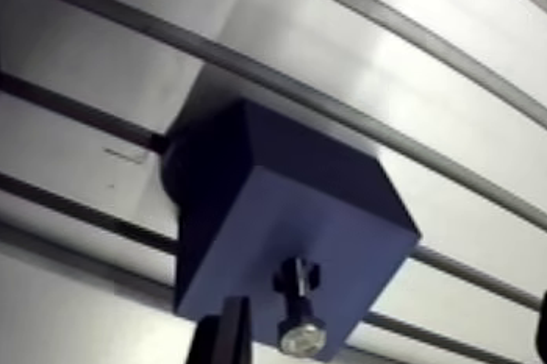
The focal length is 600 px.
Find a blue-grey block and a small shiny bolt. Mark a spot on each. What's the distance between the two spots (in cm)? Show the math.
Blue-grey block: pixel (283, 196), depth ≈ 21.6 cm
Small shiny bolt: pixel (300, 342), depth ≈ 21.2 cm
Offset in the image plane ≈ 5.3 cm
Depth offset = 21.6 − 21.2 = 0.4 cm
Distance = √(offset in the image plane² + depth offset²) = √(5.3² + 0.4²) = 5.3 cm
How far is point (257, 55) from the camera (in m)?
0.26
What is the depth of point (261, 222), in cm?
22.0
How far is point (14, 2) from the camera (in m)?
0.23
